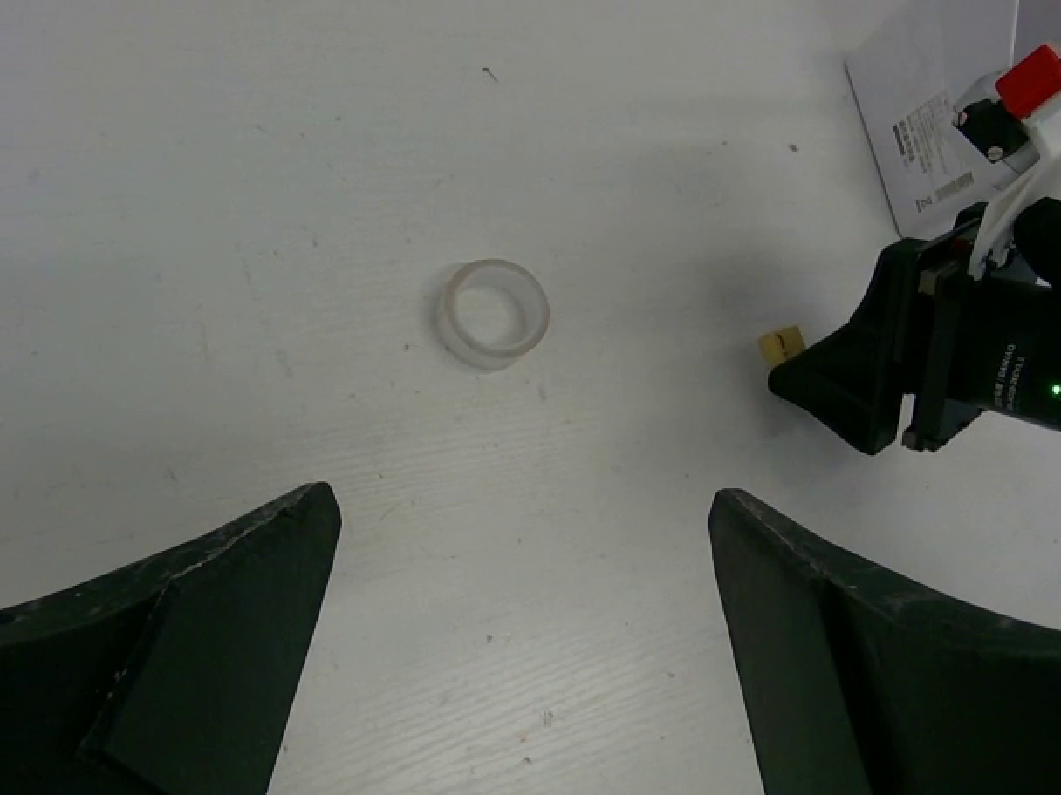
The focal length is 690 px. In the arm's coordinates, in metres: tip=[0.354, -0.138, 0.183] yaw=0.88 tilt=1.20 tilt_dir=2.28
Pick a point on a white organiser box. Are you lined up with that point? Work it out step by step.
White organiser box: pixel (929, 53)
Going straight down, the gripper lands at: (387, 561)
Gap right in the image ≈ 0.297 m
Gap up in the image ≈ 0.314 m
Image right, in the arm's axes = (cos(yaw), sin(yaw)) = (cos(0.88), sin(0.88)) = (0.637, 0.771)
Image up, in the arm's axes = (-sin(yaw), cos(yaw)) = (-0.771, 0.637)
Move = gap right × image right + gap up × image up = 0.297 × (0.637, 0.771) + 0.314 × (-0.771, 0.637) = (-0.053, 0.429) m
Target = tip + move = (0.354, -0.138) + (-0.053, 0.429) = (0.301, 0.291) m
Length of the move = √((-0.053)² + 0.429²) = 0.432 m
Lined up (within 0.02 m)? 0.432 ≥ 0.02, so no
